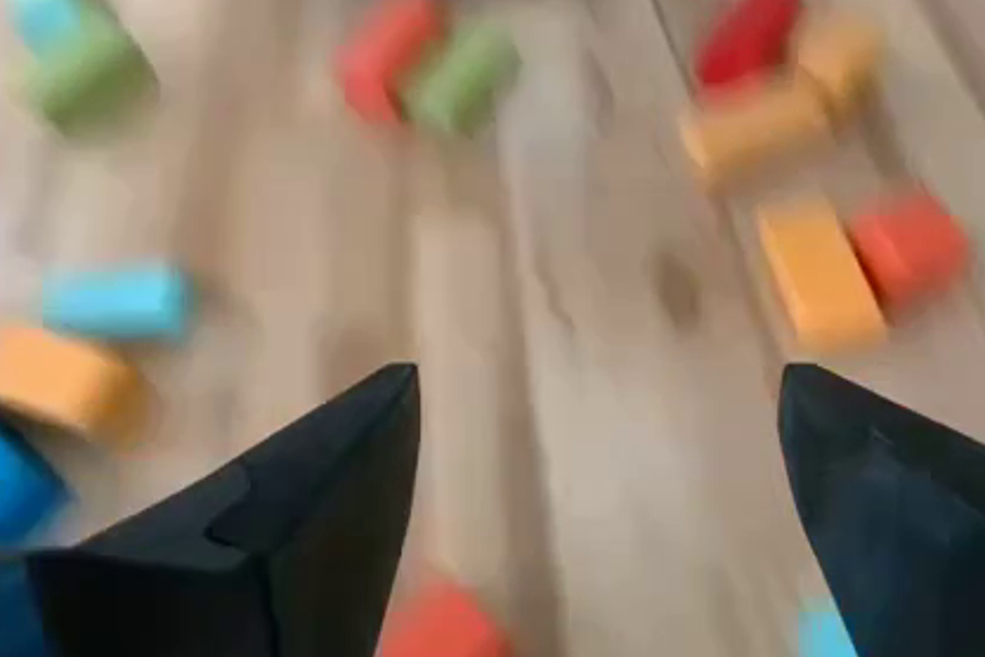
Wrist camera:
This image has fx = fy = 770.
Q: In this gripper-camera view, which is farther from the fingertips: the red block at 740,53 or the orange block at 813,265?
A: the red block
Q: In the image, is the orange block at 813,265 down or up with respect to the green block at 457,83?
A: down
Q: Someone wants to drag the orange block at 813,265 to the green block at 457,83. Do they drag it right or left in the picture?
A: left
